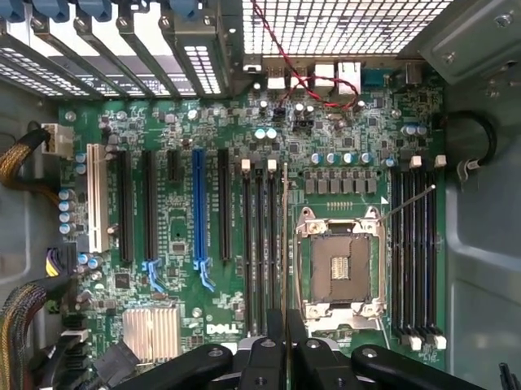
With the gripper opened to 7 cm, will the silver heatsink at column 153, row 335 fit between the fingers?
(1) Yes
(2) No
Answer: 1
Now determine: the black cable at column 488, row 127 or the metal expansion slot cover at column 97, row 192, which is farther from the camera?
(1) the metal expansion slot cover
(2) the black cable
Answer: 1
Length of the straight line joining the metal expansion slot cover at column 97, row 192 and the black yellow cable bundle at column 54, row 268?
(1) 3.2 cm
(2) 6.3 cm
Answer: 2
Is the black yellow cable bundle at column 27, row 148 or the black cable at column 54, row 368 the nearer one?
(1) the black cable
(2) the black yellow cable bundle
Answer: 2
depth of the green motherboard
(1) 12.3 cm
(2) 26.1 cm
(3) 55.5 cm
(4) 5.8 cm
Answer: 2
